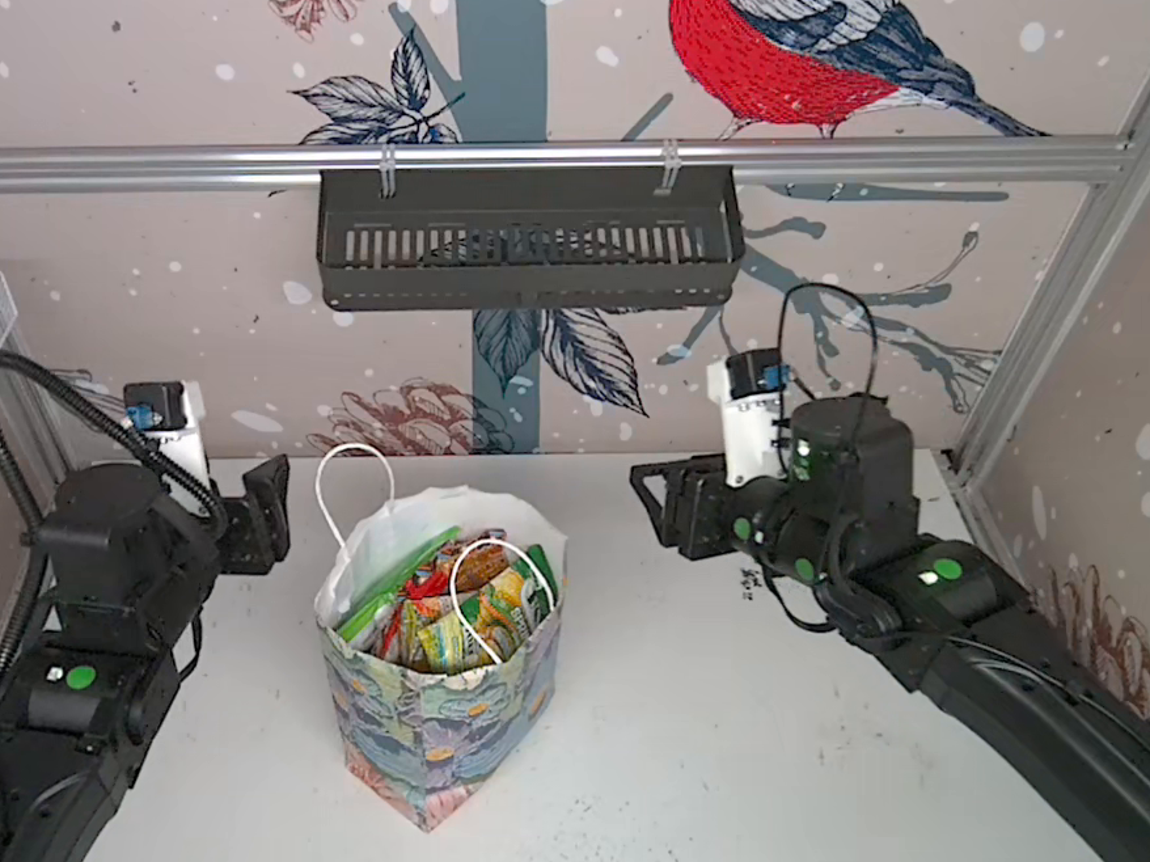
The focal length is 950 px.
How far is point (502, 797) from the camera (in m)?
0.937
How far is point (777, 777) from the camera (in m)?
0.952
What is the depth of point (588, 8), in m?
0.872
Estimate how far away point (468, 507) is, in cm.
86.0
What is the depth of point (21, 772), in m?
0.489
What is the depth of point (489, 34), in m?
0.888
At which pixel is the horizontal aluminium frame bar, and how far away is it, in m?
(329, 167), 0.932 m
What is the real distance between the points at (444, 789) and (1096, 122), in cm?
89.9
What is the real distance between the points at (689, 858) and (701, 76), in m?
0.747
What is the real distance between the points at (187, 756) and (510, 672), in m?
0.421
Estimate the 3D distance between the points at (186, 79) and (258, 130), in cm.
7.8
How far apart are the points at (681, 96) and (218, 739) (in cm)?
79.4
